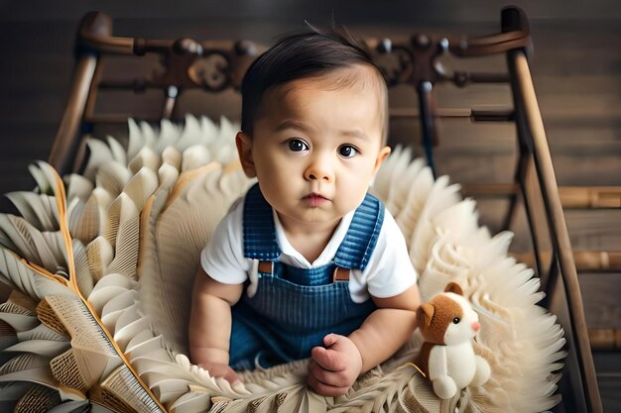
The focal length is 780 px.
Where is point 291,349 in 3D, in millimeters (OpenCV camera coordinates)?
(-21, 159, 866)

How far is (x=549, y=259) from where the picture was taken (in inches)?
39.8

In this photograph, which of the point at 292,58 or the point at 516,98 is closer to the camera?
the point at 292,58

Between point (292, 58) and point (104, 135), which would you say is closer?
point (292, 58)

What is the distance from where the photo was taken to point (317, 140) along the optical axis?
742 millimetres

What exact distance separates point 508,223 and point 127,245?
1.91 ft

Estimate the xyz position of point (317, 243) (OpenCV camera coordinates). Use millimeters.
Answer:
(8, 39, 825)

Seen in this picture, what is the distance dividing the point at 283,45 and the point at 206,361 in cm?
34

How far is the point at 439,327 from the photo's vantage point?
758 mm

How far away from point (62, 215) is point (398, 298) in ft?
1.23

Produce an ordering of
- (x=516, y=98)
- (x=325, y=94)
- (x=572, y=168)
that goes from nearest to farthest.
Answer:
(x=325, y=94)
(x=516, y=98)
(x=572, y=168)

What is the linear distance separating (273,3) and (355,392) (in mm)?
752

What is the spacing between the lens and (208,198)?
0.95m

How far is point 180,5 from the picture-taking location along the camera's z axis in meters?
1.32

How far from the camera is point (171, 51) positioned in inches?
43.6

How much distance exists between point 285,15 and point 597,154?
56cm

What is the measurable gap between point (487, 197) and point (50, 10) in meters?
0.79

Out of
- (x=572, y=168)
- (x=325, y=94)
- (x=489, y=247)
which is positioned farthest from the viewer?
(x=572, y=168)

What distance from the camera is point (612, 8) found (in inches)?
50.6

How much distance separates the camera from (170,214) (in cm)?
91

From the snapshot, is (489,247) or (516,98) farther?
(516,98)

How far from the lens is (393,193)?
0.97 m

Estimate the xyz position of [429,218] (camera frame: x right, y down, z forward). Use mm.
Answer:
(142, 14, 936)
